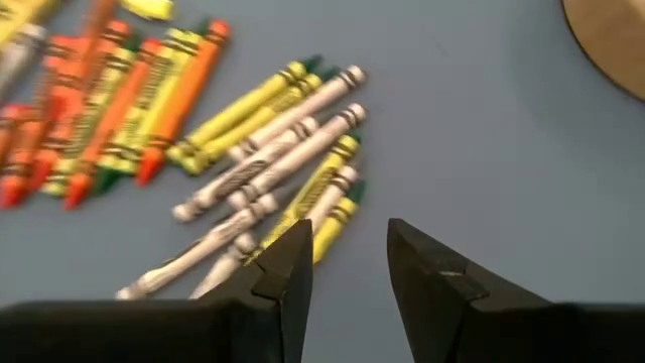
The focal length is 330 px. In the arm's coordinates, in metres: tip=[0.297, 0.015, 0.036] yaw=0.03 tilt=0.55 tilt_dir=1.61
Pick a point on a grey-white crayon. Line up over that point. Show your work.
Grey-white crayon: at (155, 278)
Spot straight below the gripper: (346, 238)
Offset right in the image ≈ -0.084 m
Offset up in the image ≈ -0.019 m
Image right, in the arm's axes = (cos(yaw), sin(yaw)) = (cos(0.03), sin(0.03)) = (1.000, 0.030)
Image up, in the arm's axes = (-sin(yaw), cos(yaw)) = (-0.030, 1.000)
Move = offset right * image right + offset up * image up = -0.084 * (1.000, 0.030) + (-0.019) * (-0.030, 1.000) = (-0.083, -0.022) m
Target = tip + move = (0.297, 0.015) + (-0.083, -0.022) = (0.214, -0.007) m
Length of the move = sqrt((-0.083)^2 + (-0.022)^2) = 0.086 m
Already lined up (within 0.02 m)? 0.086 >= 0.02, so no
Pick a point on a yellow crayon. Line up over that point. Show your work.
Yellow crayon: at (232, 116)
Spot straight below the gripper: (346, 238)
Offset right in the image ≈ -0.055 m
Offset up in the image ≈ 0.058 m
Image right, in the arm's axes = (cos(yaw), sin(yaw)) = (cos(0.03), sin(0.03)) = (1.000, 0.030)
Image up, in the arm's axes = (-sin(yaw), cos(yaw)) = (-0.030, 1.000)
Move = offset right * image right + offset up * image up = -0.055 * (1.000, 0.030) + 0.058 * (-0.030, 1.000) = (-0.057, 0.056) m
Target = tip + move = (0.297, 0.015) + (-0.057, 0.056) = (0.240, 0.071) m
Length of the move = sqrt((-0.057)^2 + 0.056^2) = 0.080 m
Already lined up (within 0.02 m)? 0.080 >= 0.02, so no
